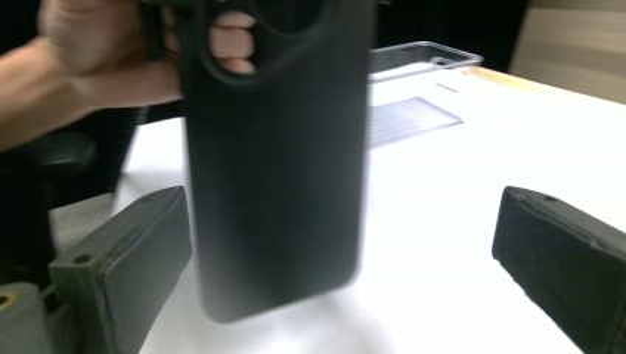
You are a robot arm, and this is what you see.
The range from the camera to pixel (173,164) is 366 mm.
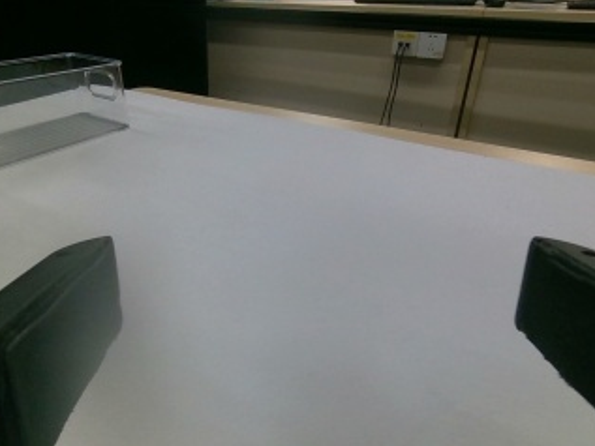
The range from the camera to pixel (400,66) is 1456 mm.
